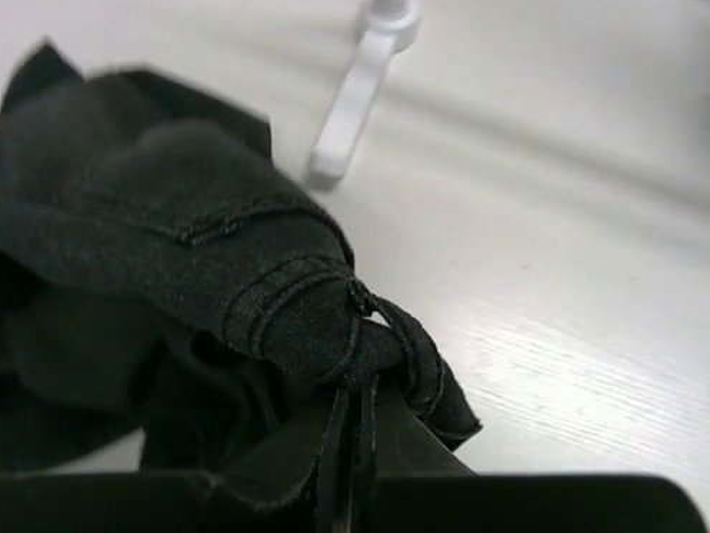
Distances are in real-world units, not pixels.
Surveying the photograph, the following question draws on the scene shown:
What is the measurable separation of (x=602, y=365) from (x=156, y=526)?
44.3cm

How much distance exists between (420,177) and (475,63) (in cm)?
13.8

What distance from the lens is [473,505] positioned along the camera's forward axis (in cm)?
3.2

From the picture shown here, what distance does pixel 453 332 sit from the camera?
1.435 feet

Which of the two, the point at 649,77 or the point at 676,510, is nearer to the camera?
the point at 676,510

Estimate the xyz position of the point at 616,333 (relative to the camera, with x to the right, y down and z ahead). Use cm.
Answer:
(20.5, 5.3, 43.1)

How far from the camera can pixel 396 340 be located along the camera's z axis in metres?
0.14

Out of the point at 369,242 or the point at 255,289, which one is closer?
the point at 255,289

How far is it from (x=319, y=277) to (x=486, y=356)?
1.009ft

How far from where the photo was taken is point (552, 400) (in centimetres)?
41.3

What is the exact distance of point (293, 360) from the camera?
0.442ft

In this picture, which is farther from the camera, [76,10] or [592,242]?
[76,10]

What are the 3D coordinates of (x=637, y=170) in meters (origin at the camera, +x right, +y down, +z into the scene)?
(0.248, -0.084, 0.487)

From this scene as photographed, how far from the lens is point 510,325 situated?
43.8 centimetres

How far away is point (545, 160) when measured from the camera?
1.625 ft

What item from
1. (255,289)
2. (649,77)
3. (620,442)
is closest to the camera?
(255,289)

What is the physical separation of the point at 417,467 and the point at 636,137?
0.51 metres

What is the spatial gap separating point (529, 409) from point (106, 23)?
53.7 centimetres

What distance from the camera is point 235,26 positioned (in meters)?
0.57

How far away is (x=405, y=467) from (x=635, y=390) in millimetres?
399

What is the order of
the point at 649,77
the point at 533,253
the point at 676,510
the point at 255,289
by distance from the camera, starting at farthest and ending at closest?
1. the point at 649,77
2. the point at 533,253
3. the point at 255,289
4. the point at 676,510

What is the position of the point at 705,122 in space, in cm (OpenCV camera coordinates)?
(32.0, -13.2, 50.4)

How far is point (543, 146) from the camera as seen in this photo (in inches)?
19.72
